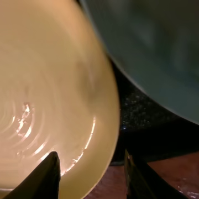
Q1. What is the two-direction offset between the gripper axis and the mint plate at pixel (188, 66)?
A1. Right: 5.8 centimeters, up: 4.5 centimeters.

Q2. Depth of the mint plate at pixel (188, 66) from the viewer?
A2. About 10.3 centimeters.

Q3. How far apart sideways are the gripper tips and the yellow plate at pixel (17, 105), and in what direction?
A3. Left: 5.0 centimeters.

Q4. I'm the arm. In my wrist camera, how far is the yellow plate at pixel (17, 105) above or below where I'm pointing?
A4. Up: 1.4 centimeters.

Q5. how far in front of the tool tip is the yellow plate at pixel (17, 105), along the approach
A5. About 4.2 centimeters.

